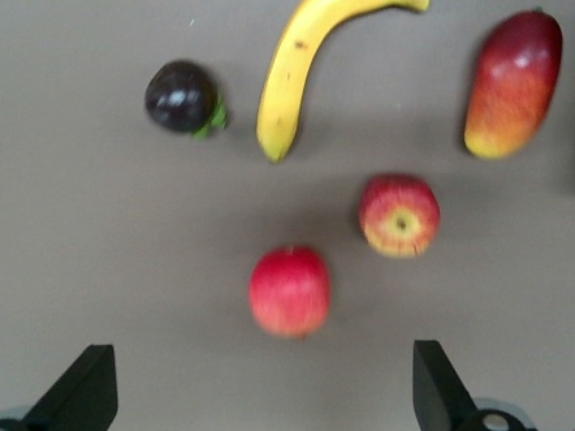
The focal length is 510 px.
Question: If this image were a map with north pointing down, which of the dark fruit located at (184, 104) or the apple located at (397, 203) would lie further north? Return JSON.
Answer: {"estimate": "the apple"}

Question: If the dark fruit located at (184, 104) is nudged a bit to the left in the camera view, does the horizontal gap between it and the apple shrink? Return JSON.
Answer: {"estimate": "no"}

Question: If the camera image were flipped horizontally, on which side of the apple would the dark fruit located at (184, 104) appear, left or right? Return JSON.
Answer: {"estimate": "right"}

